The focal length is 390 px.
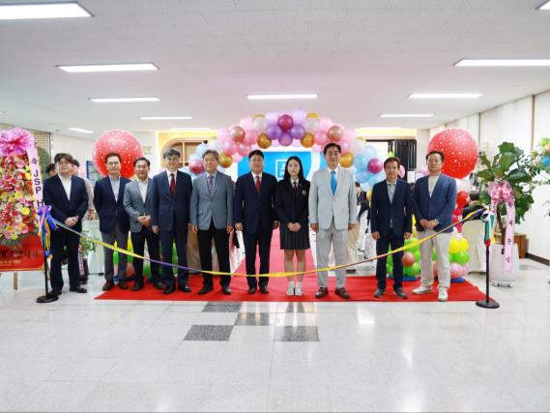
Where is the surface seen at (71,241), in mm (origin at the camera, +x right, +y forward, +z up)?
(-2342, 4501, -400)

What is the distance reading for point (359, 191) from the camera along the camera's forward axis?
19.9ft

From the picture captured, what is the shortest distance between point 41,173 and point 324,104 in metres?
5.42

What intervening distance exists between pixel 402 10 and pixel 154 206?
3.16 metres

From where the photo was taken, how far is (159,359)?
2.80 metres

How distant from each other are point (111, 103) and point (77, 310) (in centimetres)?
526

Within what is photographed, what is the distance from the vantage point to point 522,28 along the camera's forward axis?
3871 millimetres

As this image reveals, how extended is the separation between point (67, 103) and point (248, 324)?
6.73m

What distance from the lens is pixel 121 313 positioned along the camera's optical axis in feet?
12.5

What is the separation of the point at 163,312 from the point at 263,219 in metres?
1.38

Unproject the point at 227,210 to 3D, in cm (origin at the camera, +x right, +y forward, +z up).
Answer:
(-52, 431, -4)

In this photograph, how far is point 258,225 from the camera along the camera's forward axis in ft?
14.0

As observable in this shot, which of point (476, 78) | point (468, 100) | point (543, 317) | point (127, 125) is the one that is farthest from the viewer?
point (127, 125)

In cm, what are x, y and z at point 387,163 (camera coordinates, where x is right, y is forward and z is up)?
(122, 423, 46)

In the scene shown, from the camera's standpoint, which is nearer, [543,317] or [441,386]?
[441,386]

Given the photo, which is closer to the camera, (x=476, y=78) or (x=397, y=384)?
(x=397, y=384)

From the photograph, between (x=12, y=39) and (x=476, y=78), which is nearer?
(x=12, y=39)

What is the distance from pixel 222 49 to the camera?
4.58 m

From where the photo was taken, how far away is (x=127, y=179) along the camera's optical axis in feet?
15.4

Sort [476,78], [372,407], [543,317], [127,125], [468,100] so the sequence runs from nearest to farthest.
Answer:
[372,407], [543,317], [476,78], [468,100], [127,125]

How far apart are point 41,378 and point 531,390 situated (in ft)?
10.0

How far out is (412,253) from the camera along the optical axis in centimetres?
488

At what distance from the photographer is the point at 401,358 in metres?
2.78
